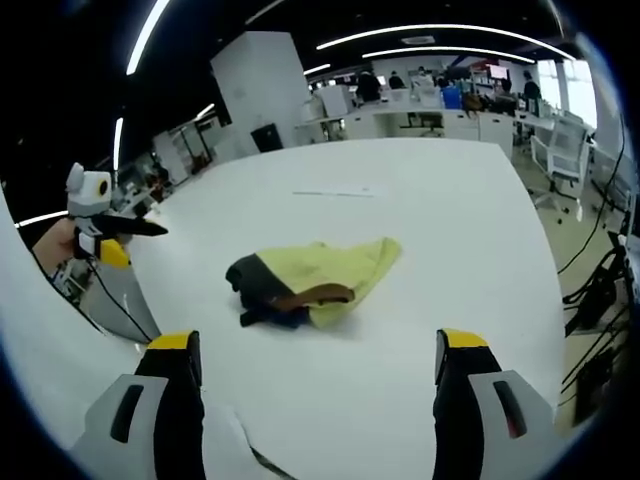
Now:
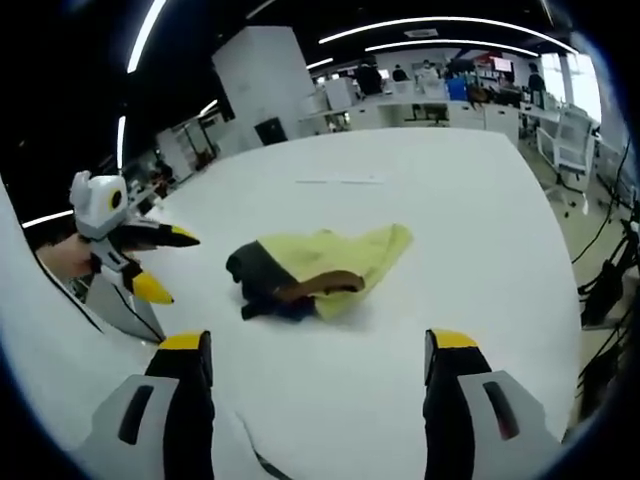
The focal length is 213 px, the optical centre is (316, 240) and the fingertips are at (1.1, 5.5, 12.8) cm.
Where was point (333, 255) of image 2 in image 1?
[327, 268]
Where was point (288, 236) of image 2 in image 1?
[285, 249]
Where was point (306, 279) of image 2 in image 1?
[301, 291]
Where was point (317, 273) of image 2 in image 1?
[312, 285]
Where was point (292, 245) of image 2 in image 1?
[289, 258]
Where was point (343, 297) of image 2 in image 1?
[335, 307]
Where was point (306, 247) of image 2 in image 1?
[302, 260]
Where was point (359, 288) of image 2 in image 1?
[350, 299]
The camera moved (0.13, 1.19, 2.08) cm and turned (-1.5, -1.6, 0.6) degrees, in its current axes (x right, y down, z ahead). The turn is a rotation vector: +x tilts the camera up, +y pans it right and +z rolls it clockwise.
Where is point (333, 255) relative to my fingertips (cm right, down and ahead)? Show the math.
In image 1: (327, 268)
Lens distortion: small
Corrected for the turn = (327, 268) rotated by (1.5, 1.6, -0.6) degrees = (333, 262)
Shift in y = 262 - 255 = 7 px, too small to triangulate
Depth ≈ 26.7 cm
Right of the camera = (x - centre x) * depth / focal length = (333 - 316) * 26.7 / 213 = 2.1 cm
Down from the camera = (y - centre y) * depth / focal length = (255 - 240) * 26.7 / 213 = 1.9 cm
Offset = (right, down, depth) - fingertips = (2.1, 1.9, 26.7) - (1.1, 5.5, 12.8) = (1.0, -3.6, 13.9) cm
Between the fingers? no
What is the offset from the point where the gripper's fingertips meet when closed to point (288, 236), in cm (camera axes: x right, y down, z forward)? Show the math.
In image 1: (285, 249)
Lens distortion: small
Corrected for the turn = (285, 249) rotated by (1.5, 1.6, -0.6) degrees = (291, 244)
Shift in y = 244 - 236 = 8 px, too small to triangulate
Depth ≈ 31.5 cm
Right of the camera = (x - centre x) * depth / focal length = (288 - 316) * 31.5 / 213 = -4.1 cm
Down from the camera = (y - centre y) * depth / focal length = (236 - 240) * 31.5 / 213 = -0.6 cm
Offset = (right, down, depth) - fingertips = (-4.1, -0.6, 31.5) - (1.1, 5.5, 12.8) = (-5.2, -6.1, 18.7) cm
Between the fingers? no
